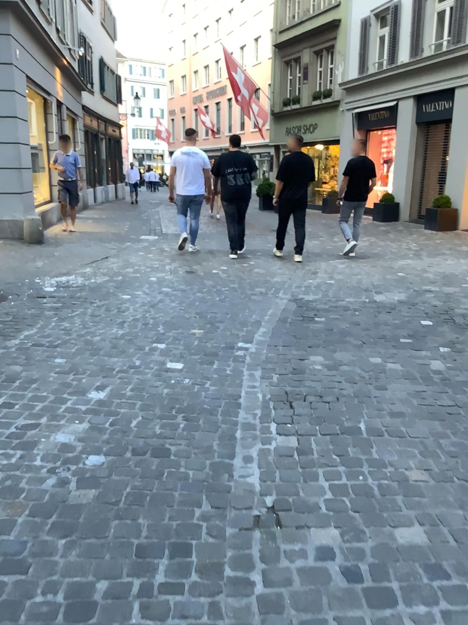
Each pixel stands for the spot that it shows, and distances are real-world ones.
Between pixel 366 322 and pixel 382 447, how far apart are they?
87.7 inches

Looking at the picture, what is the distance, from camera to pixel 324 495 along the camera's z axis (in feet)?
7.40

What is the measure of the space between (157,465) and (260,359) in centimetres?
158

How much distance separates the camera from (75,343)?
407 cm

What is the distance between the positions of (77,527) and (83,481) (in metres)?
0.30

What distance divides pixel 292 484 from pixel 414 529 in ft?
1.71

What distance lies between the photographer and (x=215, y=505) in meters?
2.19

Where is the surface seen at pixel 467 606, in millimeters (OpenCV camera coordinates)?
(683, 859, 1649)

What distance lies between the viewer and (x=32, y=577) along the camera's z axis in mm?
1751

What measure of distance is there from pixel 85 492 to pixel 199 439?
2.19 ft

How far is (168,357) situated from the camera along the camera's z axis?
3891 mm

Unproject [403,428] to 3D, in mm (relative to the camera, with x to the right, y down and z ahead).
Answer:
(854, 584, 2841)

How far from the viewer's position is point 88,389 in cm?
326

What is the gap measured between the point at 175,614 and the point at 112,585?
233 millimetres

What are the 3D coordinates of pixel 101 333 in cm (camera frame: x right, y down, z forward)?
(-101, 16, 436)

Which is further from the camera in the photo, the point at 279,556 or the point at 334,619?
the point at 279,556

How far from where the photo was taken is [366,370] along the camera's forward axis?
12.1ft

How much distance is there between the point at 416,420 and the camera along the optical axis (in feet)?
9.62

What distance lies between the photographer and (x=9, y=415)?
9.40ft
